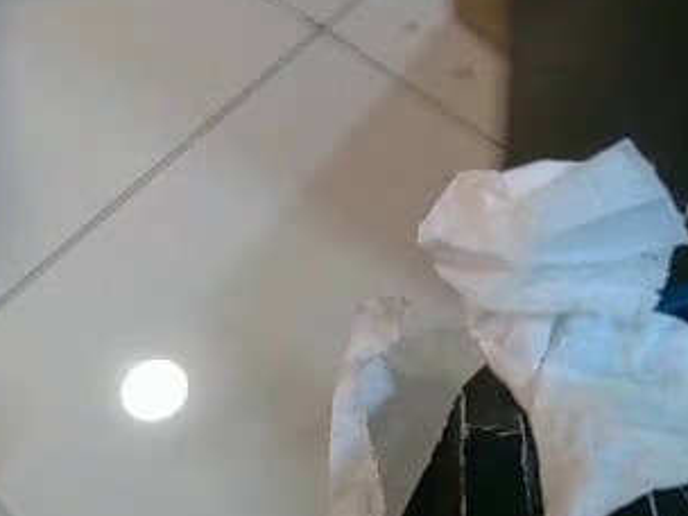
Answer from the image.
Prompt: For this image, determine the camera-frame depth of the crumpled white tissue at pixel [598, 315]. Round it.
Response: 3 inches

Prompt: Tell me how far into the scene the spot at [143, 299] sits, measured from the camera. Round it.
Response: 35 inches

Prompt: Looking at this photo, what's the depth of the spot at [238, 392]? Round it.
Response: 33 inches

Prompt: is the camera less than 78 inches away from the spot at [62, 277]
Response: Yep

